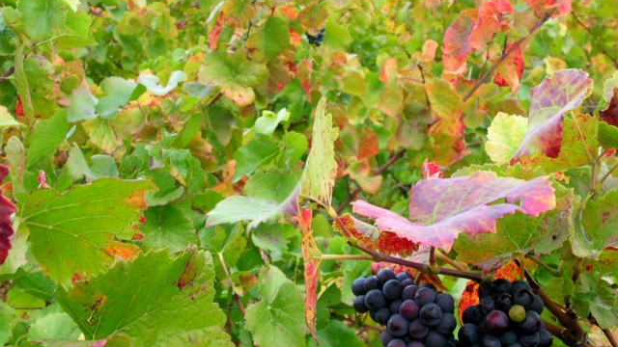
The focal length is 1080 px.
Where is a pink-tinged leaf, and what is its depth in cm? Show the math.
Pixel: (462, 206)
Opposite edges: (357, 212), (552, 191)
Size in the image = sqrt((552 - 357)**2 + (212 - 191)**2) = 196 px
Physical size ~ 13.9 cm
Depth = focal length * physical size / size in the image = 1080 * 13.9 / 196 = 76.6 cm
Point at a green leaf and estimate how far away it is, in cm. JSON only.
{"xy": [166, 328], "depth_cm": 80.8}
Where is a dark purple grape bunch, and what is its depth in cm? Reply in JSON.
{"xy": [509, 343], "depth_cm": 79.2}
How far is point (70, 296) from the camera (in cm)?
77.7
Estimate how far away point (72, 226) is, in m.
0.900
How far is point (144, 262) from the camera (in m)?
0.793
